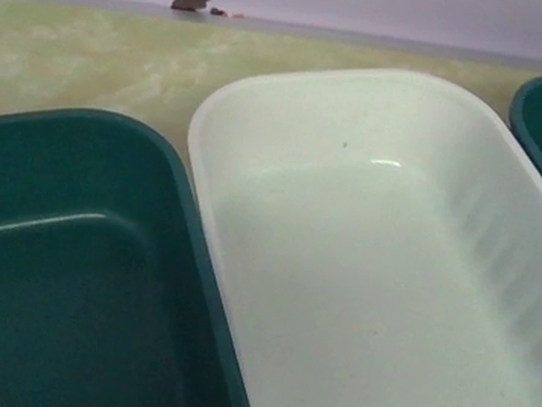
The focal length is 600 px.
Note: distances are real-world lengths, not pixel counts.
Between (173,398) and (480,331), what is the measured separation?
152 millimetres

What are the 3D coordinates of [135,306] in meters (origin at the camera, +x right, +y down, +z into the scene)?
(-0.063, 0.048, 0.282)

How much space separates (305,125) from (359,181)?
48 millimetres

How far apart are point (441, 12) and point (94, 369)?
0.371m

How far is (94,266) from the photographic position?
292 mm

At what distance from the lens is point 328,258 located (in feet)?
1.034

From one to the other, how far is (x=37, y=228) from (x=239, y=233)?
10.2 centimetres

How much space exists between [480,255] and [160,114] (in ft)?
0.677

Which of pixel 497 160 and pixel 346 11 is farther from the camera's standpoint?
pixel 346 11

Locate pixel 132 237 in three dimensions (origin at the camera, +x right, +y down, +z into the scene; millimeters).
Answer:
(-69, 17, 300)

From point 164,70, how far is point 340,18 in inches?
6.34

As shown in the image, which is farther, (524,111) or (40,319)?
(524,111)

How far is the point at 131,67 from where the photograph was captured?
0.398 meters

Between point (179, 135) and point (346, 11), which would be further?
point (346, 11)

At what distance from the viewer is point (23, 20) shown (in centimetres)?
41.6

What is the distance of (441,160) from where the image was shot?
34.2cm

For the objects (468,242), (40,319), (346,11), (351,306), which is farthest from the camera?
(346,11)

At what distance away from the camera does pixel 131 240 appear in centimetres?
30.0

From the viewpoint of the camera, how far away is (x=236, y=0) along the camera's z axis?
0.469m

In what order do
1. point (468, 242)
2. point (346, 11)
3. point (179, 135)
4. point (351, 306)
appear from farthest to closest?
point (346, 11) > point (179, 135) > point (468, 242) > point (351, 306)

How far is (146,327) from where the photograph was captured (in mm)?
276

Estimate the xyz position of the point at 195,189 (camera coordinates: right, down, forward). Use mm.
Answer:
(-33, -6, 256)

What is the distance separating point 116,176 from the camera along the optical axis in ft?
0.931
